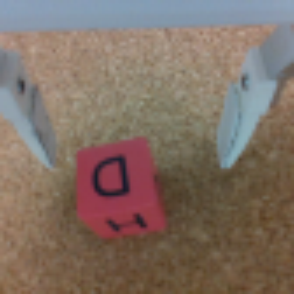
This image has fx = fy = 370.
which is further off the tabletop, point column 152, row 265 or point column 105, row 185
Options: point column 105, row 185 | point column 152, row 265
point column 105, row 185
